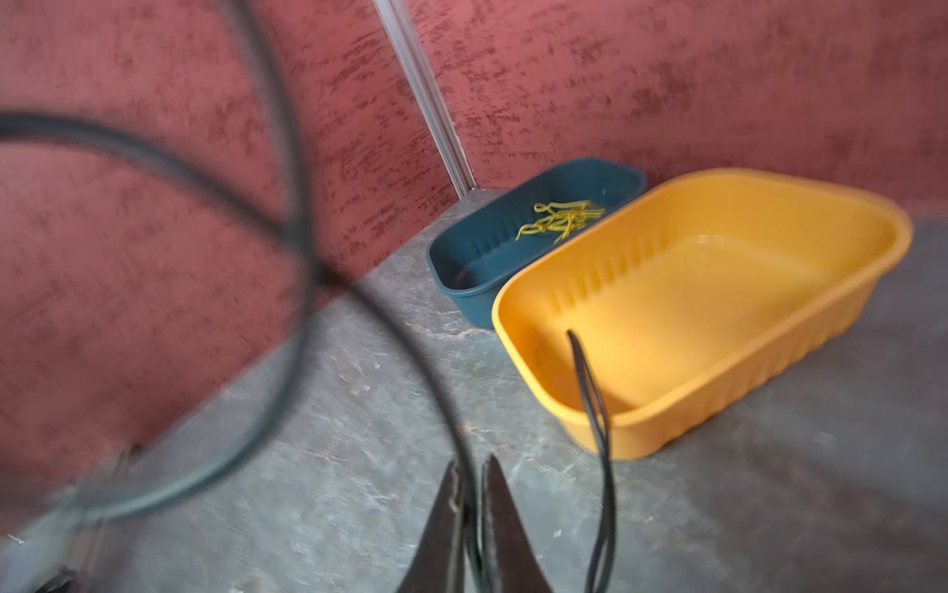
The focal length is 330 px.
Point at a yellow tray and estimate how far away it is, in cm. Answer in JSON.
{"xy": [716, 280], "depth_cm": 28.9}
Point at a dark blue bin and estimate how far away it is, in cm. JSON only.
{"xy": [475, 254], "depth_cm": 46.9}
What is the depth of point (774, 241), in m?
0.274
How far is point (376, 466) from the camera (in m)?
0.300
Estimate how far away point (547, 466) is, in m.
0.240
